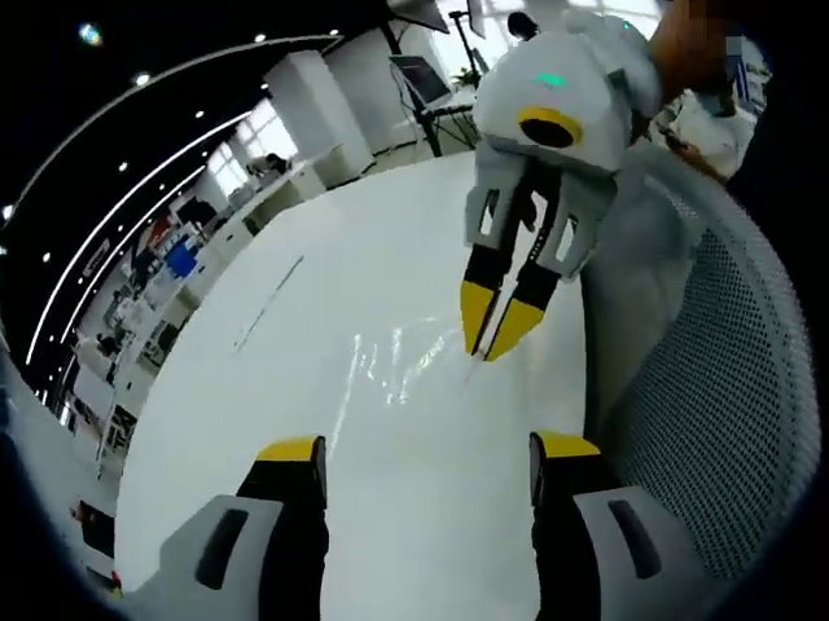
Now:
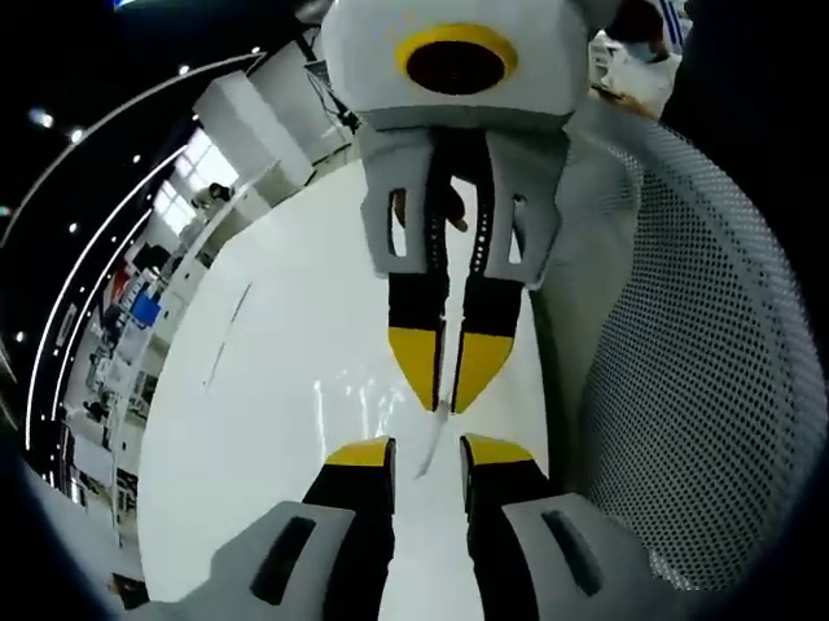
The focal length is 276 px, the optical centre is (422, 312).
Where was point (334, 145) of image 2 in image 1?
[399, 140]
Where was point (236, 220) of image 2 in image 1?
[289, 194]
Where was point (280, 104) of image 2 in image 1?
[349, 90]
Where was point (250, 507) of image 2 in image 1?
hidden
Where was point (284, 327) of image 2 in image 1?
[335, 307]
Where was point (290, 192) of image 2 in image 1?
[349, 177]
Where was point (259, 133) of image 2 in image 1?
[325, 115]
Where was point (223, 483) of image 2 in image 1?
[236, 444]
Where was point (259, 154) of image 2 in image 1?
[323, 135]
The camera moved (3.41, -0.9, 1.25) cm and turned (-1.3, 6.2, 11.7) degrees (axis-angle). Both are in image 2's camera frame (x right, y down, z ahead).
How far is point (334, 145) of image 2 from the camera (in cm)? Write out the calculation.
Same point in image 1: (399, 140)
Lens distortion: too large to triangulate
Depth by eye ≈ 414.1 cm
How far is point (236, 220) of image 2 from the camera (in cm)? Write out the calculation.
Same point in image 1: (289, 194)
Lens distortion: too large to triangulate
Depth by eye ≈ 256.3 cm
